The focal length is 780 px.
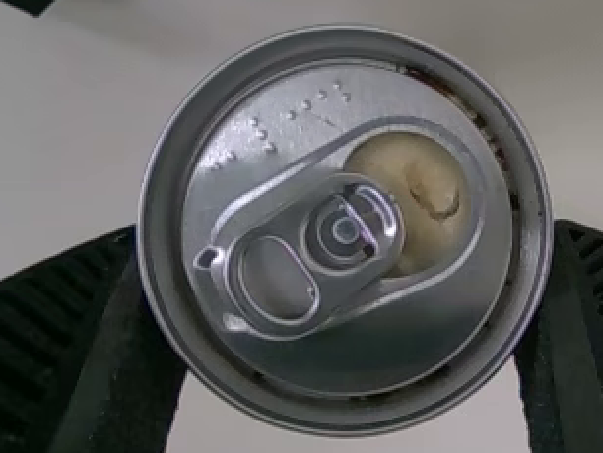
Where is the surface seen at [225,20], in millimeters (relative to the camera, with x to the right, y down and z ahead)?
(-31, -87, 330)

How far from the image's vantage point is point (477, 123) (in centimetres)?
10.3

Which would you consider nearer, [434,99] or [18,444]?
[18,444]

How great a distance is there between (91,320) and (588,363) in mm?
59

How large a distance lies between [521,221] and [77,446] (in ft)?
0.195

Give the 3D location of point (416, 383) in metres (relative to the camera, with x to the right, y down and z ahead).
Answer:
(0.015, 0.021, 0.102)

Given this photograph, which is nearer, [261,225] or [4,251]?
[261,225]

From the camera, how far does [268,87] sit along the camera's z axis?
0.350 feet

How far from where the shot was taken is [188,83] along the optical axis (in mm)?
331

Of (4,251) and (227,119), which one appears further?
(4,251)

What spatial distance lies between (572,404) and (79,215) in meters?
0.279

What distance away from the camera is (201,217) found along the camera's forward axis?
106 mm

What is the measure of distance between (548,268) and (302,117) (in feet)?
0.127

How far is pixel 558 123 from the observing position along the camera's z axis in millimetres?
316

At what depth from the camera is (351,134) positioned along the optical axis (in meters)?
0.102

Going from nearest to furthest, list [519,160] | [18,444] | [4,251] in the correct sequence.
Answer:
1. [18,444]
2. [519,160]
3. [4,251]

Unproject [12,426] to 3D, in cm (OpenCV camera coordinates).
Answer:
(-2.9, 2.0, 8.4)

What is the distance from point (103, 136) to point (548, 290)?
0.264m

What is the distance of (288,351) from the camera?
0.103 metres

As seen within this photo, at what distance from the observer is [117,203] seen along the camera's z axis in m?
0.330

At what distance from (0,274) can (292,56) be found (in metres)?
0.259

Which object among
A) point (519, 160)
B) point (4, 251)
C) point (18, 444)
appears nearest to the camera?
point (18, 444)

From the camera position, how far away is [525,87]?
1.043ft
